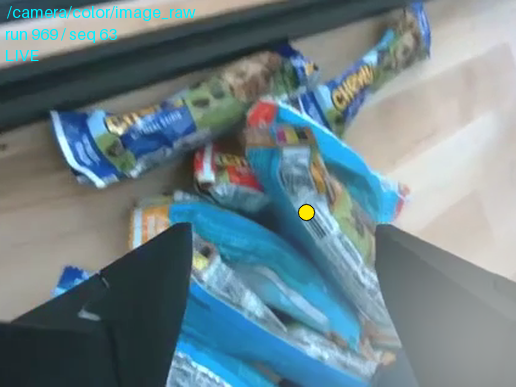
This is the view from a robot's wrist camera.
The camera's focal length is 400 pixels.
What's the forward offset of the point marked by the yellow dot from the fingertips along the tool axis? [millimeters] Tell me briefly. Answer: About 47 mm, forward only.
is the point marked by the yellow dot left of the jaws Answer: nope
